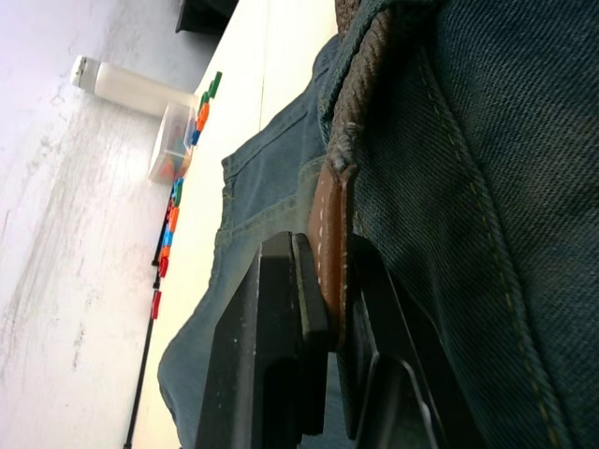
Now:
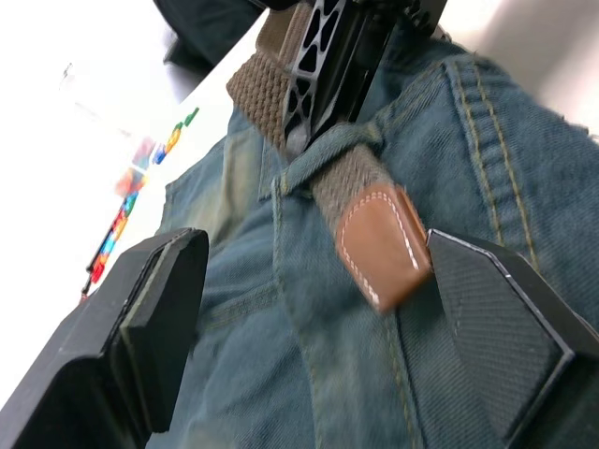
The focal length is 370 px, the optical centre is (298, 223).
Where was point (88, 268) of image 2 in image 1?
[153, 263]
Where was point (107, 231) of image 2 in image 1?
[162, 223]
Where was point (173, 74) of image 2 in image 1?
[188, 41]
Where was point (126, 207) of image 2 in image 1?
[175, 195]
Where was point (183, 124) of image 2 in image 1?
[209, 96]
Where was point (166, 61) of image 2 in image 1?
[178, 31]
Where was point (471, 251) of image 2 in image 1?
on the gripper
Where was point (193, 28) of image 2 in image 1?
out of view
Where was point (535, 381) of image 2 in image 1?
on the gripper
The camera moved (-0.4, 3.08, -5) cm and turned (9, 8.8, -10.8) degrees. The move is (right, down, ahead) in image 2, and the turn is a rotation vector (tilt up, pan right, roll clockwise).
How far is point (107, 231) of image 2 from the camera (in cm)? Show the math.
In image 1: (162, 223)
Lens distortion: small
Corrected for the turn = (162, 223) rotated by (-9, -8.8, 10.8) degrees = (89, 250)
Parallax in y = 250 - 231 = 19 px
Pixels from centre = 250 - 223 = 27 px
Depth = (focal length * move down - pixels from centre * move ahead) / parallax = (370 * 3.08 - 27 * (-5)) / 19 = (1139.6 - (-135)) / 19 = 1274.6 / 19 = 67.1 cm
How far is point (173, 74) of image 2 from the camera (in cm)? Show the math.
In image 1: (188, 41)
Lens distortion: small
Corrected for the turn = (188, 41) rotated by (-9, -8.8, 10.8) degrees = (164, 79)
Parallax in x = 164 - 173 = -9 px, too small to triangulate
Estimated depth ≈ 86.4 cm
